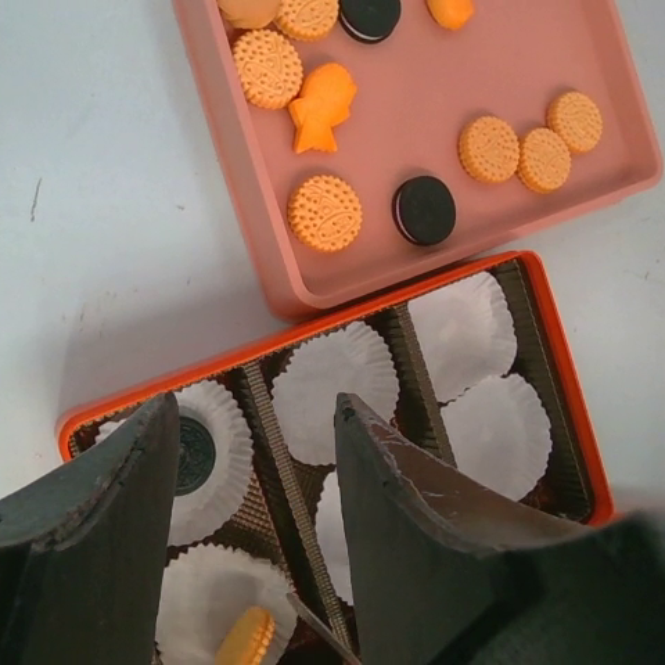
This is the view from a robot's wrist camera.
Is the straight-line distance between the gripper's fingertips and the pink tray located at column 534, row 49 at most 20 cm? (Y/N) -> N
In the photo, is the pink tray located at column 534, row 49 right or left of the black cookie located at column 424, row 201? -> right
Name the horizontal direction in the image that the orange cookie located at column 322, row 207 should be moved to align with the gripper. -> left
Where is the pink tray located at column 534, row 49 vertically in the frame compared to the orange cookie located at column 322, row 207, up or down? -> up
